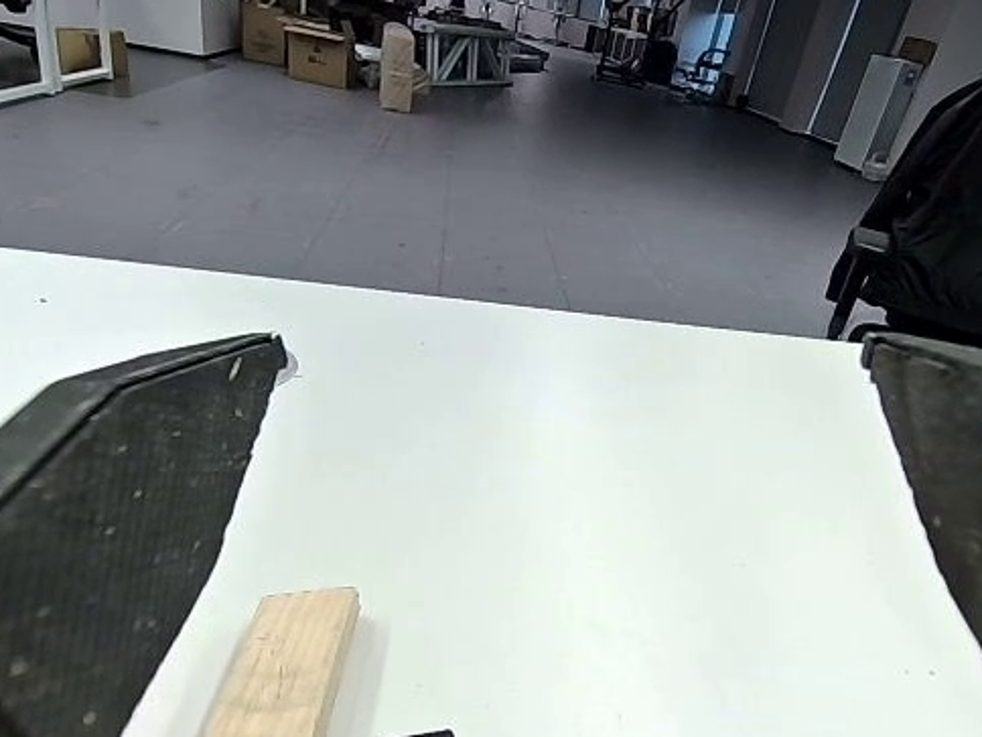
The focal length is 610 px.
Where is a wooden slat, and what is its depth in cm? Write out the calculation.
Location: (272, 703)
Endpoints: (233, 665), (334, 692)
Size in the image = sqrt((334 - 233)^2 + (692 - 665)^2) = 105 px
True size ≈ 3.8 cm
Depth = focal length * true size / size in the image = 610 * 3.8 / 105 = 22.1 cm
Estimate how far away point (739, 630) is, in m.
0.299
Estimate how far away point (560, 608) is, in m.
0.292
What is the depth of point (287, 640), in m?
0.245
